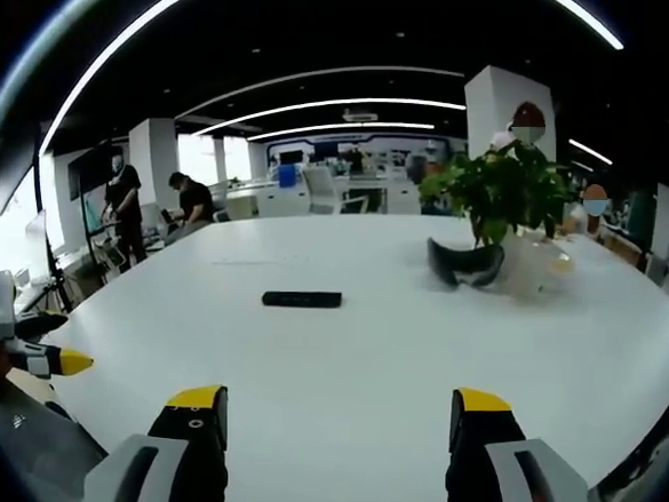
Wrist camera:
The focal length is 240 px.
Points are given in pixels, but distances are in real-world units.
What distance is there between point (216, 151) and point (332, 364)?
557.9cm

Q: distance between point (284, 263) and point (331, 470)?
51.9cm

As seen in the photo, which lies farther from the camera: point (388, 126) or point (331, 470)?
point (388, 126)

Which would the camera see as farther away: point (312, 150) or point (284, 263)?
point (312, 150)

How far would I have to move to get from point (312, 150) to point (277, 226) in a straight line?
457.6cm

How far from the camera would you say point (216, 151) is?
459.8cm

